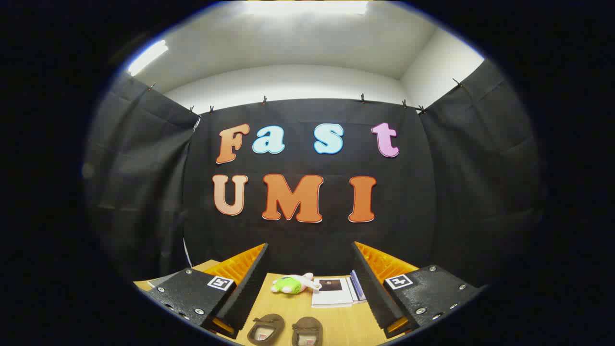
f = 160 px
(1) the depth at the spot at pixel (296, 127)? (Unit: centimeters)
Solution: Its depth is about 100.8 cm.
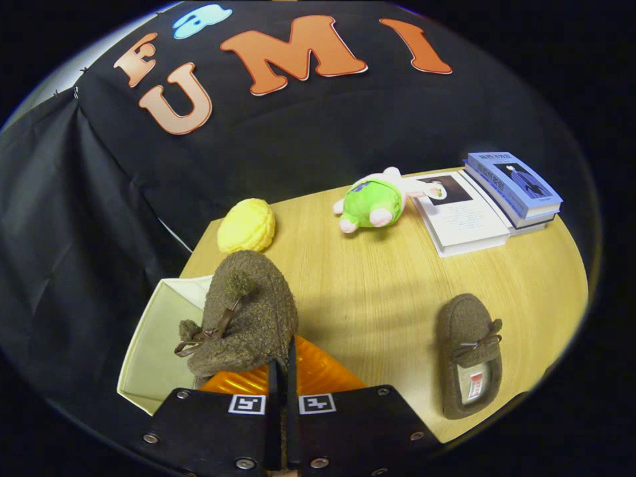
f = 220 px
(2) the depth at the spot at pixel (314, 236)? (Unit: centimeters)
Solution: Its depth is about 51.0 cm.
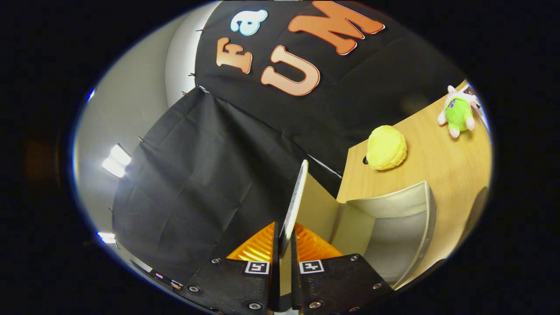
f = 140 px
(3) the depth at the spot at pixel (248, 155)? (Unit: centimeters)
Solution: Its depth is about 89.2 cm.
